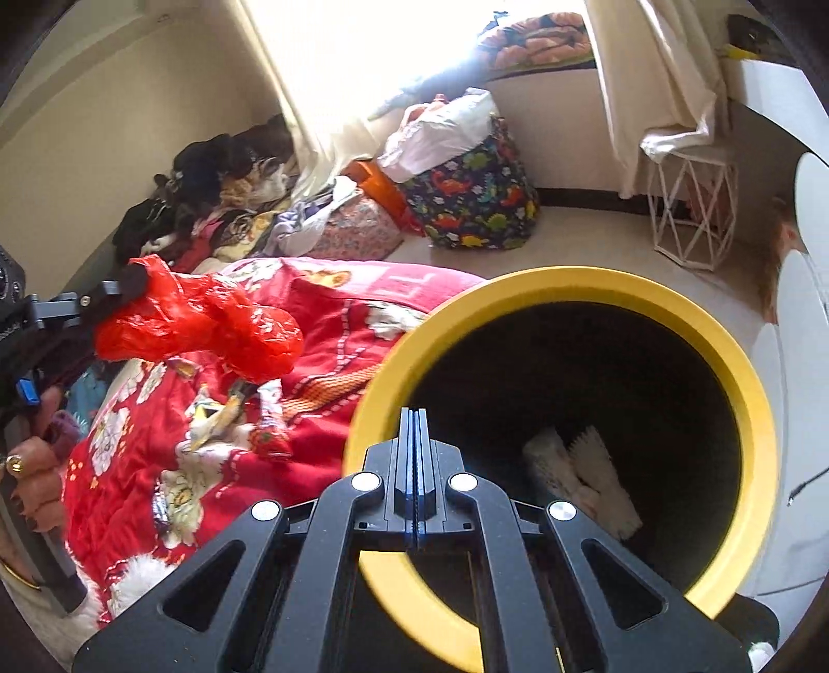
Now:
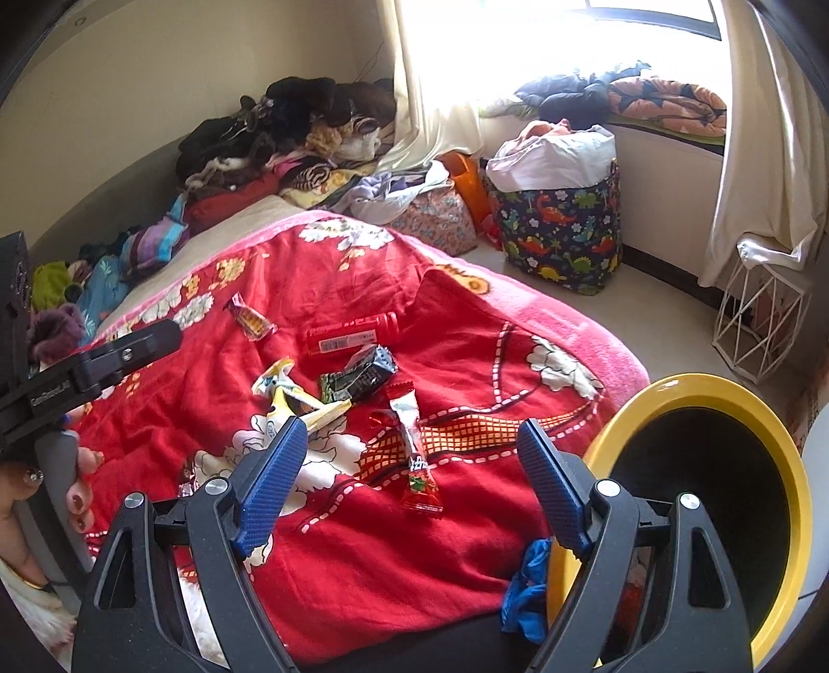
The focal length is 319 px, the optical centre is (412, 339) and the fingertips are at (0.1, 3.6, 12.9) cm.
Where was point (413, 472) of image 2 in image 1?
[264, 429]
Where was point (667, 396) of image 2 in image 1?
[473, 304]
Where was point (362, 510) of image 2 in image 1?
[246, 470]
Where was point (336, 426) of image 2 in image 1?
[239, 421]
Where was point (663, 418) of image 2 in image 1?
[494, 328]
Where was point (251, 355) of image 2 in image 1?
[188, 393]
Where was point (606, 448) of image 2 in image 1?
[390, 372]
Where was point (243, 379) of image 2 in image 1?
[182, 410]
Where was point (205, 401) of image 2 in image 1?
[162, 436]
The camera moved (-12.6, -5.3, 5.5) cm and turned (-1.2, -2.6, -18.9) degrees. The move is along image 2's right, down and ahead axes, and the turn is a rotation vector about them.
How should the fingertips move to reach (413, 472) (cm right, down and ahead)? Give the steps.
Same point in image 1: (264, 429)
Lens distortion: too large to triangulate
Depth by eye ≈ 18.3 cm
Right of the camera ≈ 0.1 cm
Down from the camera ≈ 8.1 cm
From the fingertips = (right, down, depth) - fingertips = (0.1, 8.1, 18.3) - (0.1, 3.6, 12.9) = (0.0, 4.5, 5.4) cm
Would closing now pinch that exact spot? no
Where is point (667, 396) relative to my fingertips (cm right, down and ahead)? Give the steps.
Same point in image 1: (473, 304)
Lens distortion: too large to triangulate
Depth by eye ≈ 17.5 cm
Right of the camera ≈ 18.7 cm
Down from the camera ≈ 4.2 cm
From the fingertips = (right, down, depth) - fingertips = (18.7, 4.2, 17.5) - (0.1, 3.6, 12.9) = (18.6, 0.6, 4.6) cm
Would closing now pinch that exact spot? no
